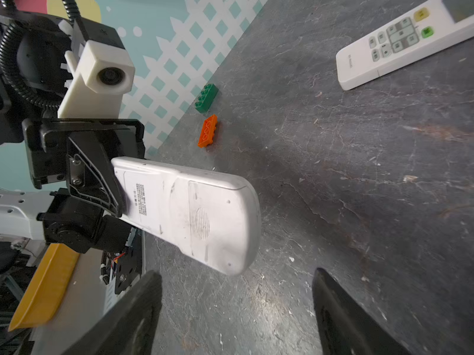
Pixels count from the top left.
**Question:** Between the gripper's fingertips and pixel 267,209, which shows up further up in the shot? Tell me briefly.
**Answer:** In the shot, pixel 267,209 appears further up.

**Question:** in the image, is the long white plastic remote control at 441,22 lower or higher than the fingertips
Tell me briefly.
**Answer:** The long white plastic remote control at 441,22 is higher in the image.

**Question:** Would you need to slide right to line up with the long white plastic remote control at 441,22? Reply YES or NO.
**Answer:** YES

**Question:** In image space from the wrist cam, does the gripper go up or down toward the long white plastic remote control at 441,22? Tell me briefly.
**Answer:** Looks like up.

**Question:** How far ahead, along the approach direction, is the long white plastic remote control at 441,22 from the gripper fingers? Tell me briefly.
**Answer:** 141mm ahead.

